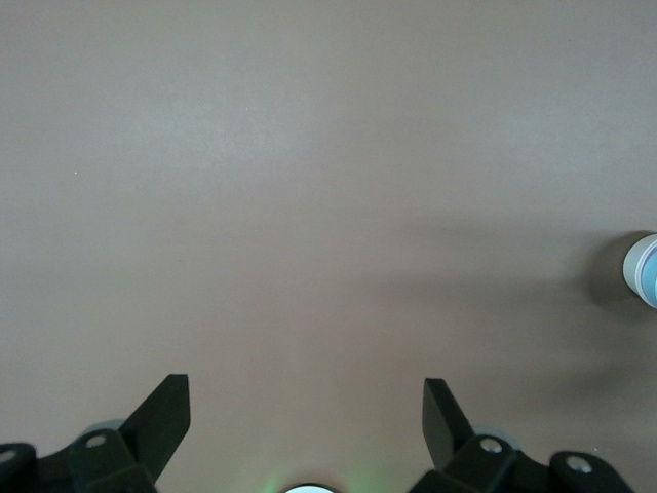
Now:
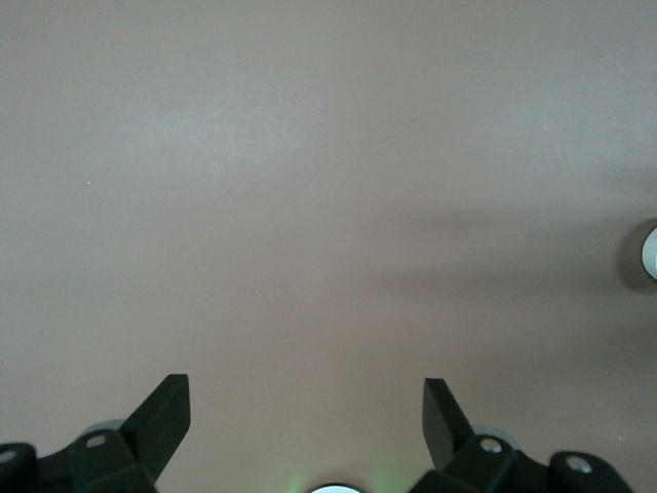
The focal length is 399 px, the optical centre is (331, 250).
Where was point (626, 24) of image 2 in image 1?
[614, 39]
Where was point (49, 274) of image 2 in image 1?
[32, 263]
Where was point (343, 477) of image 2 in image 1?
[319, 477]
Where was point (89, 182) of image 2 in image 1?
[76, 172]
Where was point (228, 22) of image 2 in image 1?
[220, 18]
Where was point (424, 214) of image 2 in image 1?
[408, 218]
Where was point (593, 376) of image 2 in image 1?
[571, 386]
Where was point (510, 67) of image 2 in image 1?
[499, 76]
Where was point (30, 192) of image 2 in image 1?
[15, 180]
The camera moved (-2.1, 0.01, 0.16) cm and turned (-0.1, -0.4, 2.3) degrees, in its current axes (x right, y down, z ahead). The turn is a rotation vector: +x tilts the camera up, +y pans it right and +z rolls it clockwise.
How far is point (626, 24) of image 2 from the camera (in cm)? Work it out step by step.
In image 1: (614, 39)
Lens distortion: small
Corrected for the turn = (614, 39) rotated by (0.1, 0.4, -2.3) degrees = (610, 26)
Disparity in x = 610 - 626 = -16 px
Pixels from centre = 610 - 331 = 279 px
Depth = (focal length × move right - pixels from centre × move ahead) / disparity = (399 × (-2.1) - 279 × 0.16) / (-16) = (-837.9 - 44.64) / (-16) = -882.54 / (-16) = 55.2 cm
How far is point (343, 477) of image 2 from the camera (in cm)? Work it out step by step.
In image 1: (319, 477)
Lens distortion: small
Corrected for the turn = (319, 477) rotated by (0.1, 0.4, -2.3) degrees = (331, 476)
Disparity in x = 331 - 343 = -12 px
Pixels from centre = 331 - 331 = 0 px
Depth = (focal length × move right - pixels from centre × move ahead) / disparity = (399 × (-2.1) - 0 × 0.16) / (-12) = (-837.9 - 0) / (-12) = -837.9 / (-12) = 69.8 cm
